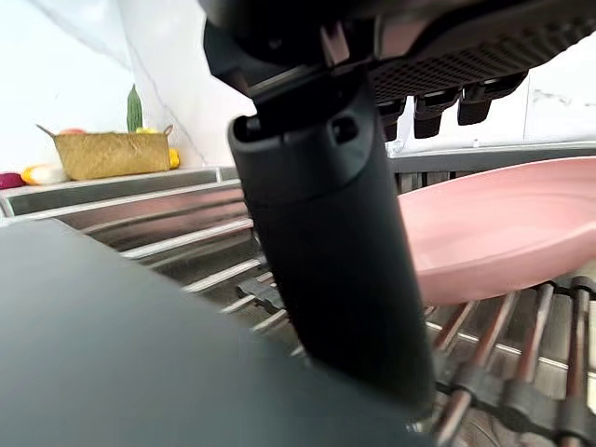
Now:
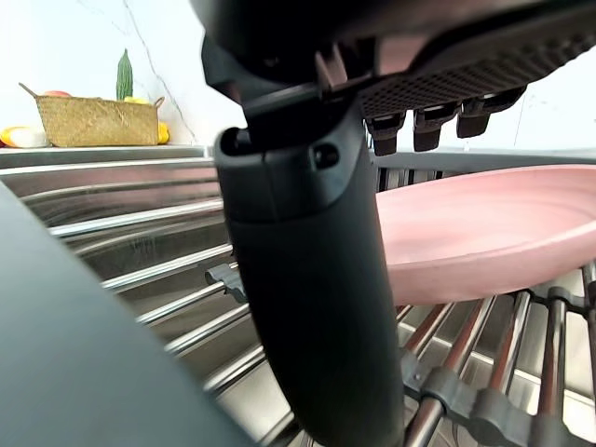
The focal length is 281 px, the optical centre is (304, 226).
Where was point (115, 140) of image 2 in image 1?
[131, 171]
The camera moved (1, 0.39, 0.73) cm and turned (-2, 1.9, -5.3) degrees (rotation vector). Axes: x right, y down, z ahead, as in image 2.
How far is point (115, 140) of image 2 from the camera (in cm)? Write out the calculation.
Match in image 1: (131, 171)
Lens distortion: small
Without the rotation = (131, 171) rotated by (2, -1.9, 5.3) degrees = (123, 143)
Disparity in x = 123 - 115 = 8 px, too small to triangulate
Depth ≈ 58.0 cm
